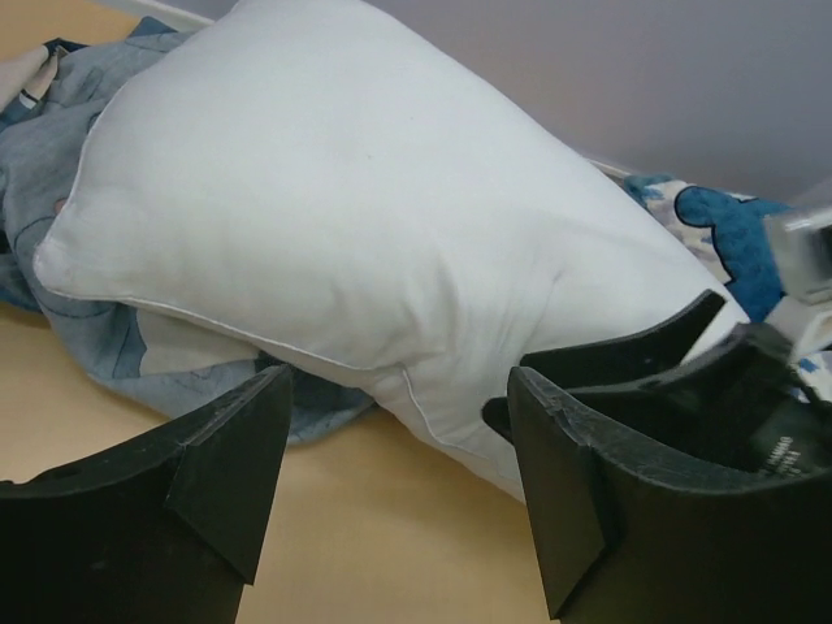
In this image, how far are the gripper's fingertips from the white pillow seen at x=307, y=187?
6.7 in.
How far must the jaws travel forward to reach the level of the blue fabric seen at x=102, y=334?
4.8 in.
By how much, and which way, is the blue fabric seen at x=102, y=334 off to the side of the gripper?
8.1 in to the left.
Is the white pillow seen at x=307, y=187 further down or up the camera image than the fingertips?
Up.
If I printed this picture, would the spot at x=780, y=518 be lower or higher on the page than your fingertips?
Lower.
